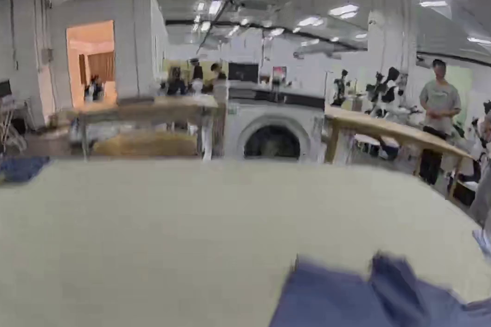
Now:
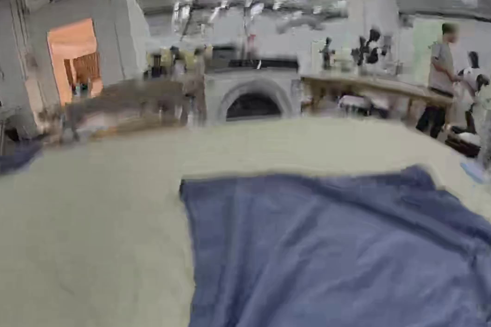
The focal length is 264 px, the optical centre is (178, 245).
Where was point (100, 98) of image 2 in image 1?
[115, 110]
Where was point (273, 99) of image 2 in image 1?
[293, 134]
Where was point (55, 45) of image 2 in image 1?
[73, 41]
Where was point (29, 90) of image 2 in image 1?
[40, 83]
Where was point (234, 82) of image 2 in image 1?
[256, 114]
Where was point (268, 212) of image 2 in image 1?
[296, 302]
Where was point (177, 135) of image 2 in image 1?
[195, 175]
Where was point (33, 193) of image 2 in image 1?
[38, 222]
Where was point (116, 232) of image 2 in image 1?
[135, 304]
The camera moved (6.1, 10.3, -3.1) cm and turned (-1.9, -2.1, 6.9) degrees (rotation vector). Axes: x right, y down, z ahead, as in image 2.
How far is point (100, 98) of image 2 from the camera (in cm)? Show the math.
In image 1: (115, 110)
Lens distortion: too large to triangulate
Depth by eye ≈ 130.9 cm
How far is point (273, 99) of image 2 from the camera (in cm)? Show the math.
In image 1: (293, 134)
Lens distortion: too large to triangulate
Depth by eye ≈ 133.1 cm
